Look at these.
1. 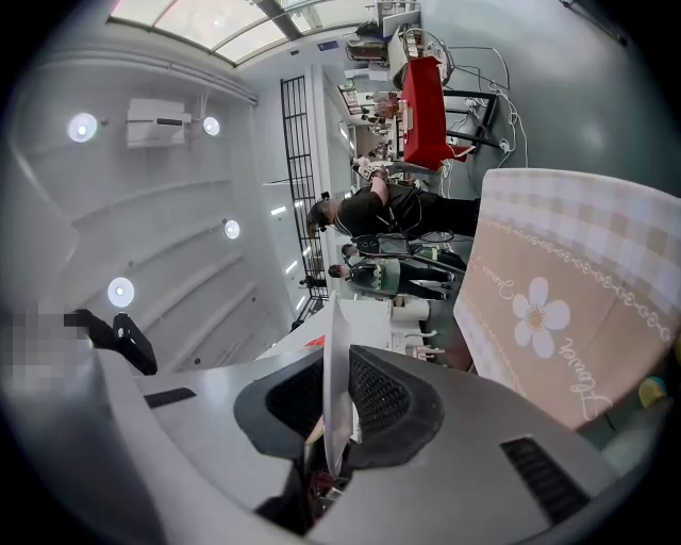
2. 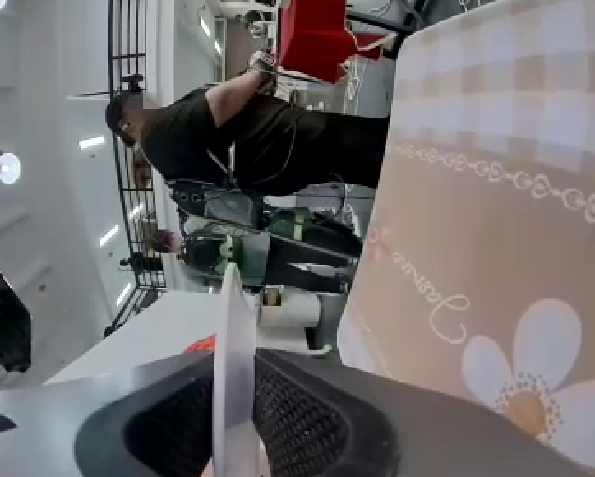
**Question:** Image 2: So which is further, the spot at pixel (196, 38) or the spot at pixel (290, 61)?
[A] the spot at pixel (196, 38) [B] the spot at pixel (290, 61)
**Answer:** A

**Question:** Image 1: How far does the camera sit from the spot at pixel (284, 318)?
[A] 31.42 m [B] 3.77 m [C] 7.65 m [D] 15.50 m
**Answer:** C

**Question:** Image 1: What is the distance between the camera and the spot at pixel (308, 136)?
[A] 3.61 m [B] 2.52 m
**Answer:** A

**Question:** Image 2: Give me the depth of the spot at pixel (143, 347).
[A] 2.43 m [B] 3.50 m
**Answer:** A

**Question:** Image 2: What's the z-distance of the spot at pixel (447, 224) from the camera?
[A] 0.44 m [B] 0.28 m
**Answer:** B

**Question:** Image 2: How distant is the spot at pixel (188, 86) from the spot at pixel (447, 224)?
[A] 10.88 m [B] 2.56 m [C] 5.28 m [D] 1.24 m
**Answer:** C

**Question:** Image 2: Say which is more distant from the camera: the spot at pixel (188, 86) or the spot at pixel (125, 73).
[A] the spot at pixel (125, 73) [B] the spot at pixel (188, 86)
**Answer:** B

